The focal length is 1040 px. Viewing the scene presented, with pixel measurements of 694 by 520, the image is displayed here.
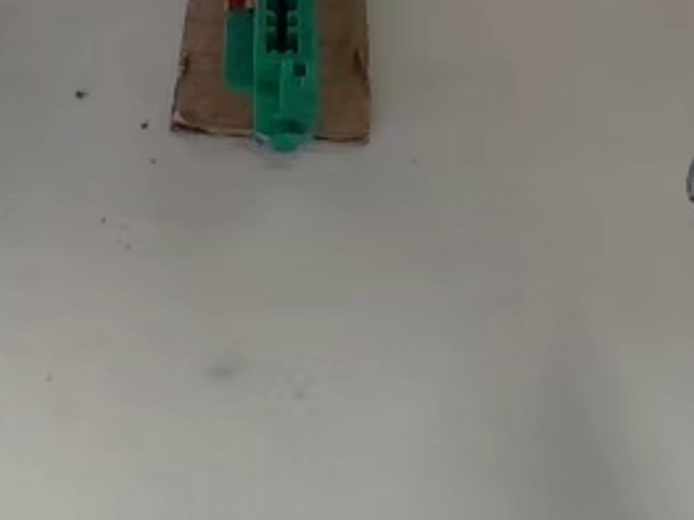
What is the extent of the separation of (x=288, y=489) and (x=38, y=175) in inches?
2.17

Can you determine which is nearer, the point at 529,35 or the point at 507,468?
the point at 507,468

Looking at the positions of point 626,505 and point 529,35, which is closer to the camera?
point 626,505

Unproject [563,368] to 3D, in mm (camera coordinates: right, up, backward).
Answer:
(25, -12, -128)

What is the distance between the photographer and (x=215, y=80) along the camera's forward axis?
147mm

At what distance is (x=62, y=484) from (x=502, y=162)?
0.071 m

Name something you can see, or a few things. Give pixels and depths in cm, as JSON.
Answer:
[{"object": "small green block", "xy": [283, 11], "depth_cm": 14.4}]

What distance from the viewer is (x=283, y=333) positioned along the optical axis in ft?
0.420

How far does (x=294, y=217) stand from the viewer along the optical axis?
138 mm

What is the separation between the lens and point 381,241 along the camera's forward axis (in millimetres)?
136

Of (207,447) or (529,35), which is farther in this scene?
(529,35)

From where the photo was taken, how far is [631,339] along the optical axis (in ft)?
0.428

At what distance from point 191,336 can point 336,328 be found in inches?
0.69

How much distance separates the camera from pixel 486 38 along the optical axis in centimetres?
15.8

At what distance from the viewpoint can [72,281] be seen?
5.13 inches

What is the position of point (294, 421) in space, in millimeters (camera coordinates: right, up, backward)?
(-6, -18, -122)

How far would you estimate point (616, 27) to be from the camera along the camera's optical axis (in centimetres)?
16.1

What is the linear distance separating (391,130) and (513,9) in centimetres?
3.2
